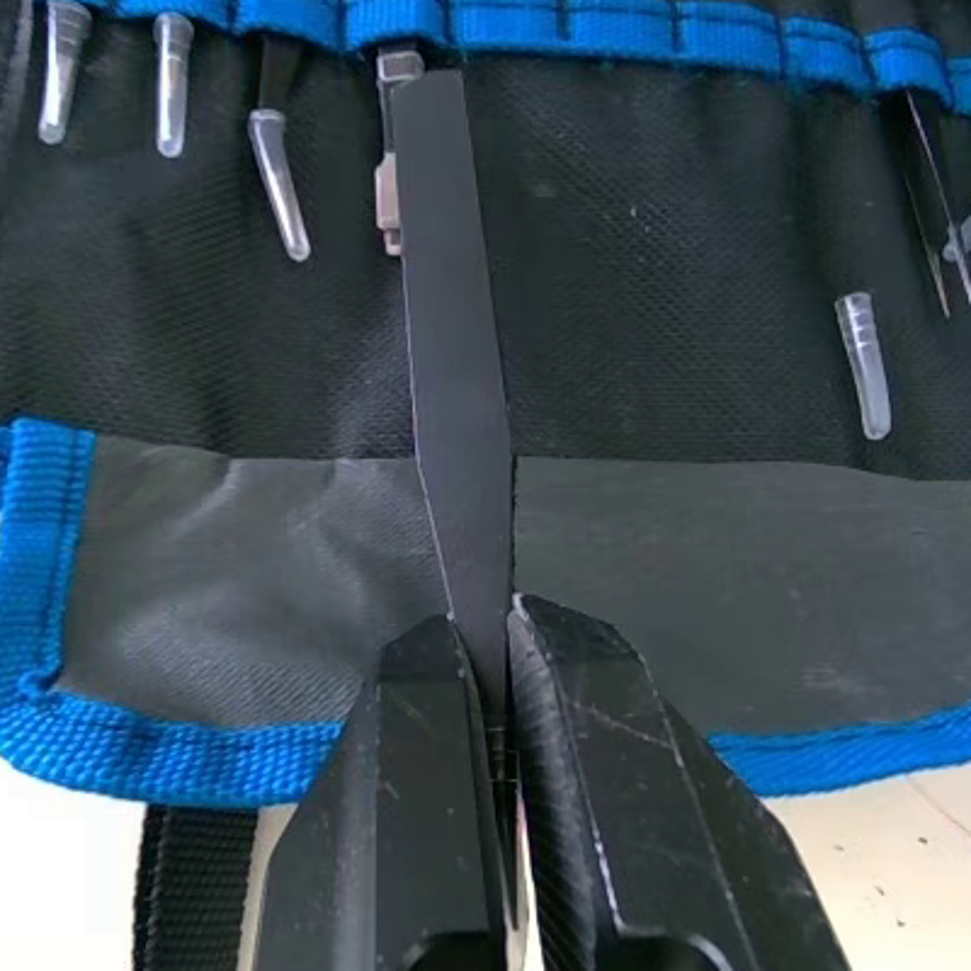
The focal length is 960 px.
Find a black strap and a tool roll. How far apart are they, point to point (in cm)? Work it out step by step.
Black strap: pixel (192, 862), depth ≈ 11.2 cm
Tool roll: pixel (64, 326), depth ≈ 12.9 cm
Difference across the image ≈ 7.0 cm
Depth difference = 12.9 − 11.2 = 1.7 cm
Total distance = √(difference across the image² + depth difference²) = √(7.0² + 1.7²) = 7.2 cm
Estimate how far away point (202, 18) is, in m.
0.147
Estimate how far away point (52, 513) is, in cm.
11.9
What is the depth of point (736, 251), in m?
0.158
